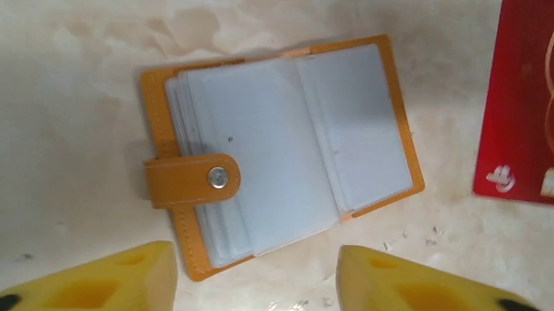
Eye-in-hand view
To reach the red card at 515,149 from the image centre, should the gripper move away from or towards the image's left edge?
away from
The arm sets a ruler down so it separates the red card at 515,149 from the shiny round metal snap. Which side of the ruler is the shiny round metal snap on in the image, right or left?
left
